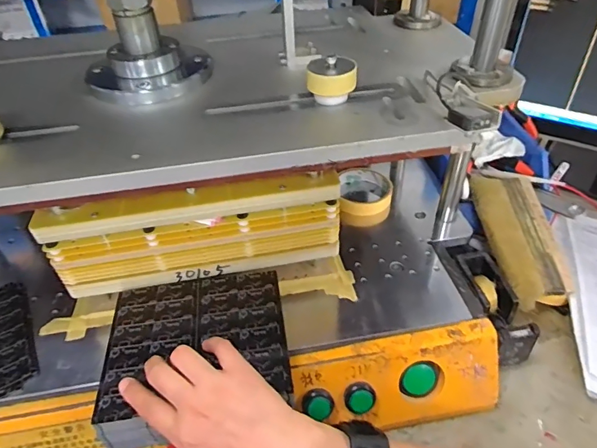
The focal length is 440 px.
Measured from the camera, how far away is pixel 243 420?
0.33 m

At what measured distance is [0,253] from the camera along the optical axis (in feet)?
1.90

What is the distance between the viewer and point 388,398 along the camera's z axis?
445 millimetres

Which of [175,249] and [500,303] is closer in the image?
[175,249]

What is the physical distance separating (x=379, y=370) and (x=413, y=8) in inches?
17.93

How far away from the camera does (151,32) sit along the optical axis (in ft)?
1.48

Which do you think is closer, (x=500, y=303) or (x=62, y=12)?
(x=500, y=303)

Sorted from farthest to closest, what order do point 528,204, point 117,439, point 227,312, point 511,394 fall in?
point 528,204 → point 511,394 → point 227,312 → point 117,439

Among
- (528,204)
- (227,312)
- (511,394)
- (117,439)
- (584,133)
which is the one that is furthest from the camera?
(584,133)

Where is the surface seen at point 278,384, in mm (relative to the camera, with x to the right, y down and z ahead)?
(-17, 138, 374)

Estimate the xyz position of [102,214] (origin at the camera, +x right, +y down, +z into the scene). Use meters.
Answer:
(-0.186, -0.009, 0.414)

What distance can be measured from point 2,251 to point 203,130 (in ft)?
1.22

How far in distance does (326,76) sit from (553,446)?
1.432 feet

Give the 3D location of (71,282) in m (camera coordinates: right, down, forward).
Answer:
(-0.232, 0.059, 0.444)

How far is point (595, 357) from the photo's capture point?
490mm

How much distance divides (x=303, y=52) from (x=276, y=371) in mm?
339

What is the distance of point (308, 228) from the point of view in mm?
462

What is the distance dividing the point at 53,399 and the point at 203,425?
0.606 feet

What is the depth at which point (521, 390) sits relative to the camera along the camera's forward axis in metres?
0.49

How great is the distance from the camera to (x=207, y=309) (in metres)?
0.43

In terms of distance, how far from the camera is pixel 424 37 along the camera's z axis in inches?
21.50

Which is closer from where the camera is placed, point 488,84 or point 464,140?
point 464,140

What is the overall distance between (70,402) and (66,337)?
77 mm
